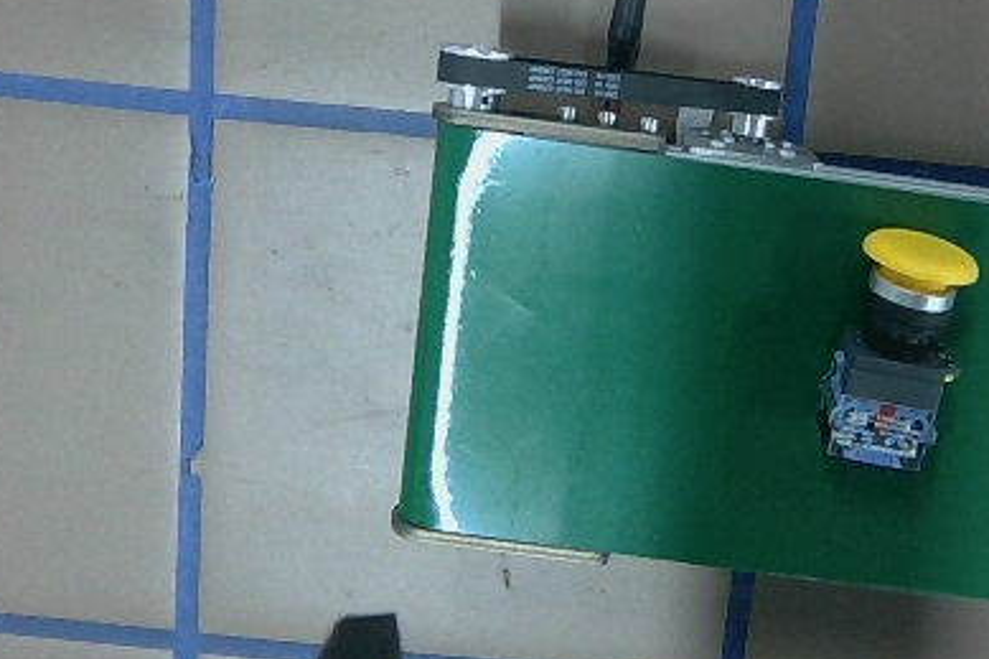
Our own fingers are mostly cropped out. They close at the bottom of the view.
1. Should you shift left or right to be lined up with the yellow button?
right
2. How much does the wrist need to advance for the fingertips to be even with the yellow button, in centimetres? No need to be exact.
24 cm
